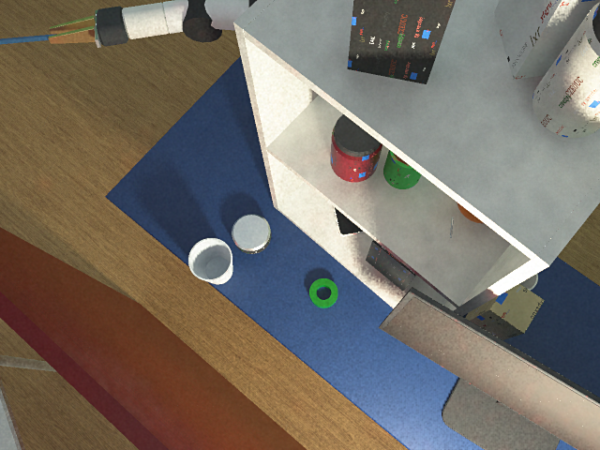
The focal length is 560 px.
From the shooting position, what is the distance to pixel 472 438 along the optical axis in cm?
109.4

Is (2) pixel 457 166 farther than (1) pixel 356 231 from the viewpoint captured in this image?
No

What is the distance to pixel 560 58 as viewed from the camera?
53.3 cm

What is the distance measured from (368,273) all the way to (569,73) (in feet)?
2.39

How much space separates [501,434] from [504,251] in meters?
0.44

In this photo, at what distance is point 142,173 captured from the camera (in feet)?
4.25

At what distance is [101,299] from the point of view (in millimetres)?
1245

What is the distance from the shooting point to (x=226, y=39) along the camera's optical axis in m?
2.23

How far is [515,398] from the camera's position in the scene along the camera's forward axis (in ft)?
3.03

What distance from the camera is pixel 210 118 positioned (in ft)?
4.38

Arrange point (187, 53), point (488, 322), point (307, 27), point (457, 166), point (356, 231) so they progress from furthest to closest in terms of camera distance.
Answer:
point (187, 53)
point (356, 231)
point (488, 322)
point (307, 27)
point (457, 166)

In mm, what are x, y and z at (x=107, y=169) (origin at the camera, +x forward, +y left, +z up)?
(2075, 720, 208)

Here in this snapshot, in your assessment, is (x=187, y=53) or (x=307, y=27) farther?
(x=187, y=53)

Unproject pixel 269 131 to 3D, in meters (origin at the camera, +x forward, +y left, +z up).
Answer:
(0.909, 0.050, 0.153)

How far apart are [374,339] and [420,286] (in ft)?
0.49

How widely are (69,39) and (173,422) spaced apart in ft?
2.34

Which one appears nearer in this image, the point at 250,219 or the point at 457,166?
the point at 457,166

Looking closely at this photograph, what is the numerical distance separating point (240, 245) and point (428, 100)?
26.58 inches

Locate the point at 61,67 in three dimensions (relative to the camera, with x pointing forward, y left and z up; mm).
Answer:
(2213, 951, 626)

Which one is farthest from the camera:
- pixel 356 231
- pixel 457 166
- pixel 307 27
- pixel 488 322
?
pixel 356 231

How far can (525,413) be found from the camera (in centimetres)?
98.4

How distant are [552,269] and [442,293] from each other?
46.6 cm

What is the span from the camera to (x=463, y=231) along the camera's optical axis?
890 millimetres
